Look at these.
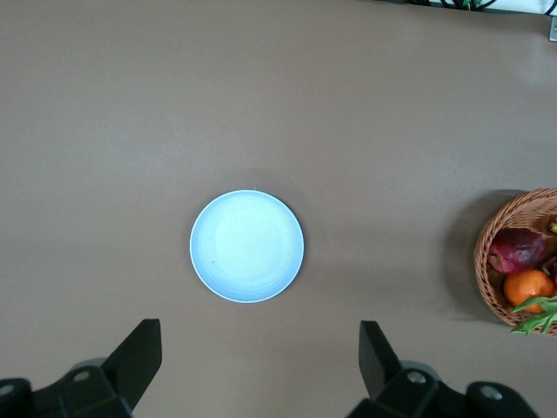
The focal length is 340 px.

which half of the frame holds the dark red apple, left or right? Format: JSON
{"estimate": "right"}
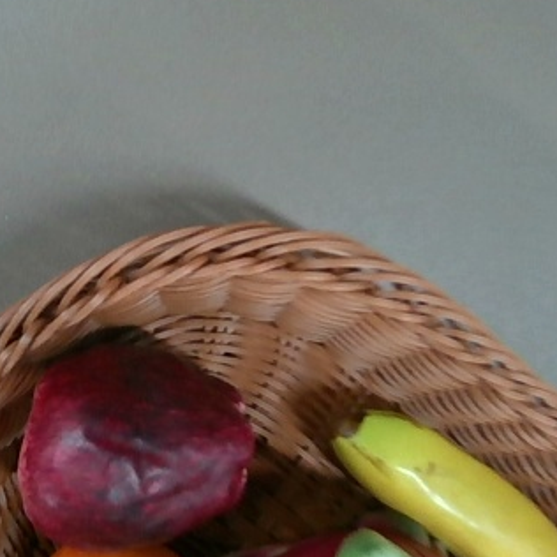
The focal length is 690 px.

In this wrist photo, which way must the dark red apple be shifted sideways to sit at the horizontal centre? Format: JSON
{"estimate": "right"}
